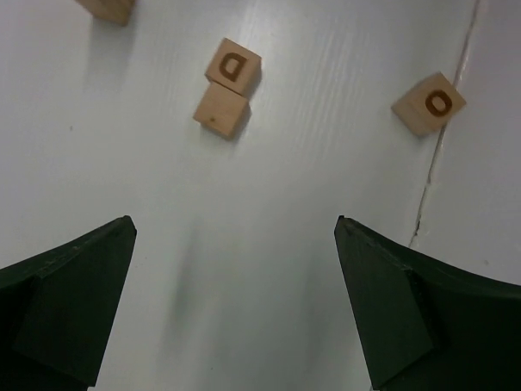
The off-center distance of the plain wood block at (221, 108) from the gripper centerline is 1.1 cm left.
The approach-axis offset between the TCP and the plain wood block at (221, 108) is 10.9 cm.
